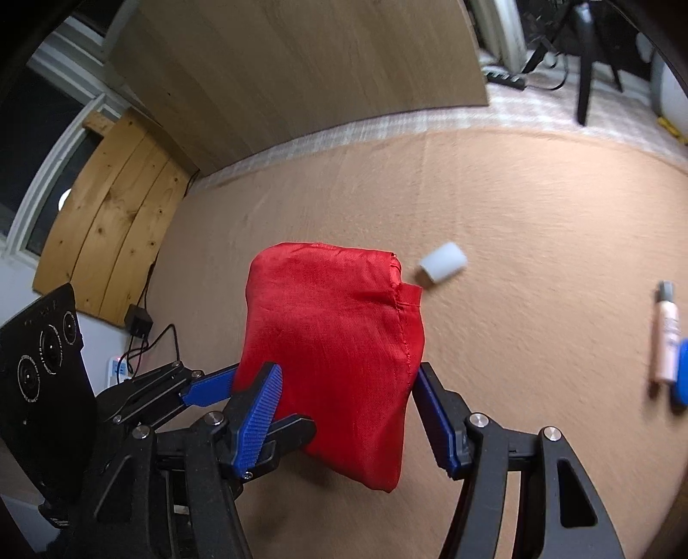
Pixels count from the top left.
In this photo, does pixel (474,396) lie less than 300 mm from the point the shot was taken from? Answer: yes
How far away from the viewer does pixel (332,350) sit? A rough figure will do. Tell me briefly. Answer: Approximately 111 mm.
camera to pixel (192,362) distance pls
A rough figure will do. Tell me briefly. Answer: Roughly 295 mm from the viewpoint.
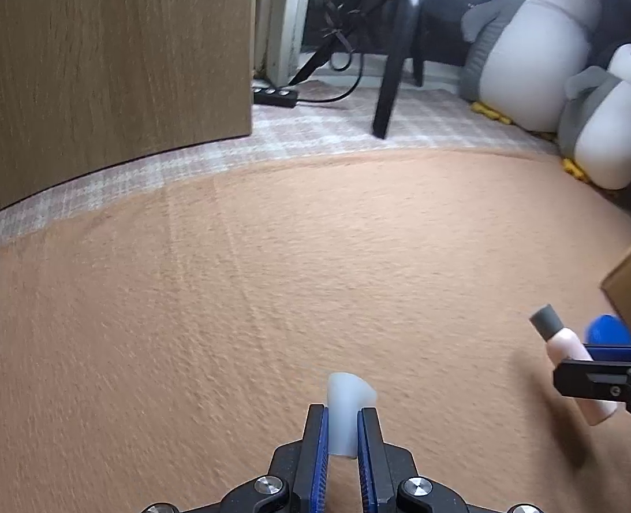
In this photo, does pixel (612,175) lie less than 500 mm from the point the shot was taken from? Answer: yes
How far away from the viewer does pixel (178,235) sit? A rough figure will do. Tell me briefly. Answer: Approximately 207 mm.
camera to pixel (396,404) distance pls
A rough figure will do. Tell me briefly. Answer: Roughly 153 mm from the viewpoint.
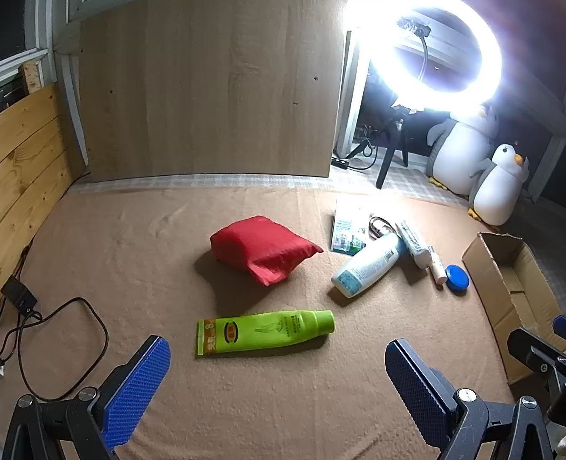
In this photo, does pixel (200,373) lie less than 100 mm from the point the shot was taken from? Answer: no
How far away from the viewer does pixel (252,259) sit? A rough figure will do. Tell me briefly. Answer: Approximately 303 mm.
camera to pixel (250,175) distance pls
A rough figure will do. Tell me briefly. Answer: Roughly 537 mm from the viewpoint.
